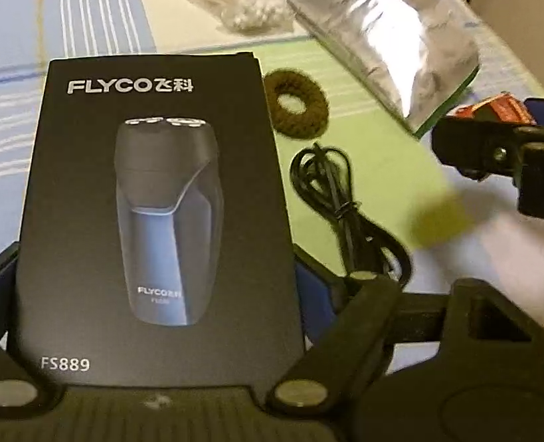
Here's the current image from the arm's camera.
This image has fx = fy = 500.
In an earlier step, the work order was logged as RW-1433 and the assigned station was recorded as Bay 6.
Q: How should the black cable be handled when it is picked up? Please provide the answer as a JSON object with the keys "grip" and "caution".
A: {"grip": "Grasp the bundled section gently", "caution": "Avoid pulling or sharply bending the cable"}
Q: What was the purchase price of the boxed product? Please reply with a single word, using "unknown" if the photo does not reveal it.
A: Unknown
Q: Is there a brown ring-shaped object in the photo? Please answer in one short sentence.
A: Yes, a brown ring-shaped object is present.
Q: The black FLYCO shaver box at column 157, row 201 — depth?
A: Somewhere near 13.8 cm.
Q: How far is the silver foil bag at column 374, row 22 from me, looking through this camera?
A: Depth: 31.6 cm.
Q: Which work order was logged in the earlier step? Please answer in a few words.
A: Work order RW-1433
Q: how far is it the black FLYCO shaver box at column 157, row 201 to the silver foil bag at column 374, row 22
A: Roughly 24.3 cm.
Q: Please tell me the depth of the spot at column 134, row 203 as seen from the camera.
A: About 13.7 cm from the camera.
